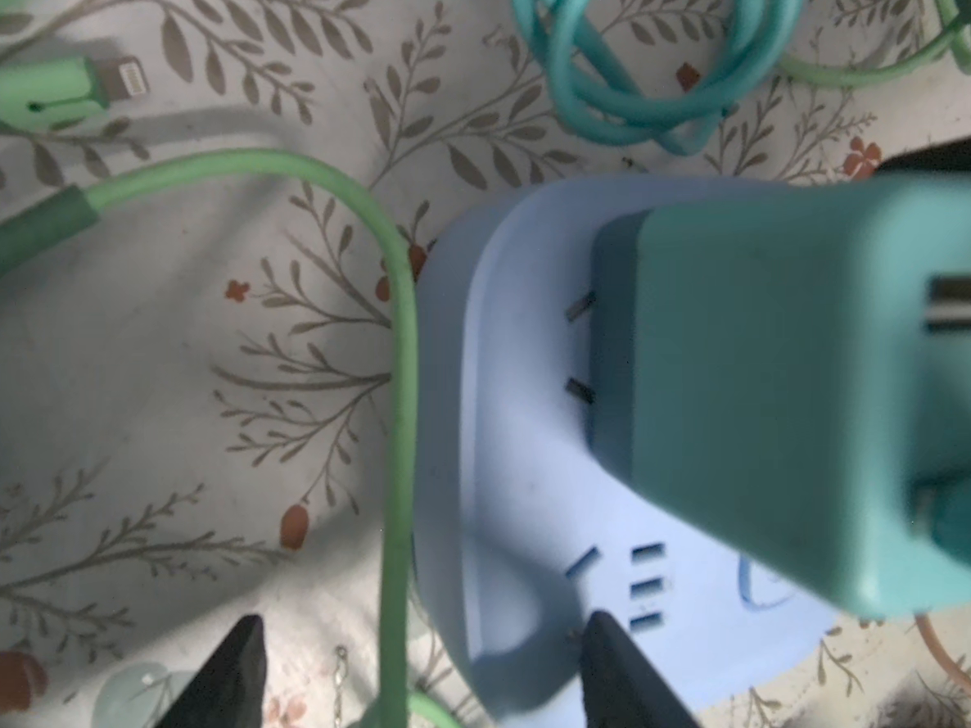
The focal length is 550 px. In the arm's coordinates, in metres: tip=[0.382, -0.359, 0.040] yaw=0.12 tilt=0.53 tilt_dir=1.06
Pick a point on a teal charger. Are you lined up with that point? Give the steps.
Teal charger: pixel (826, 333)
Going straight down, the gripper lands at: (377, 584)
Error right in the picture: about 0.023 m
Error up in the picture: about 0.053 m
Picture right, in the arm's axes = (cos(yaw), sin(yaw)) = (cos(0.12), sin(0.12)) = (0.993, 0.120)
Picture up, in the arm's axes = (-sin(yaw), cos(yaw)) = (-0.120, 0.993)
Move = error right * picture right + error up * picture up = 0.023 * (0.993, 0.120) + 0.053 * (-0.120, 0.993) = (0.016, 0.055) m
New position = tip + move = (0.382, -0.359) + (0.016, 0.055) = (0.398, -0.304) m
Distance to move = sqrt(0.016^2 + 0.055^2) = 0.057 m
Lined up (within 0.02 m)? 0.057 >= 0.02, so no
